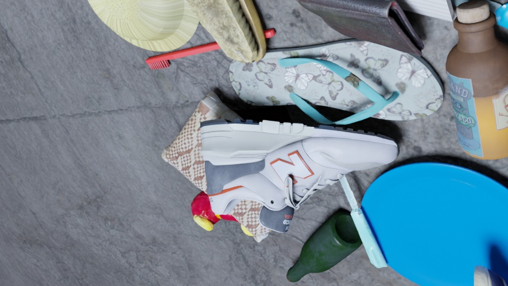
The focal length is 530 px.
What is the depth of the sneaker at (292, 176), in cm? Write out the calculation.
Edges: (200, 137), (398, 154)
Actual span across the view ≈ 23.4 cm
Span in the image = √((398 - 200)² + (154 - 137)²) = 199 px
Distance from the camera = focal length × actual span / span in the image = 530 × 23.4 / 199 = 62.3 cm
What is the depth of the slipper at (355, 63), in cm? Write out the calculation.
Edges: (230, 64), (443, 88)
Actual span across the view ≈ 24.7 cm
Span in the image = √((443 - 230)² + (88 - 64)²) = 214 px
Distance from the camera = focal length × actual span / span in the image = 530 × 24.7 / 214 = 61.2 cm
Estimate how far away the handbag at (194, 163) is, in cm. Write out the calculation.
Edges: (166, 146), (268, 235)
Actual span across the view ≈ 18.1 cm
Span in the image = √((268 - 166)² + (235 - 146)²) = 135 px
Distance from the camera = focal length × actual span / span in the image = 530 × 18.1 / 135 = 71.1 cm
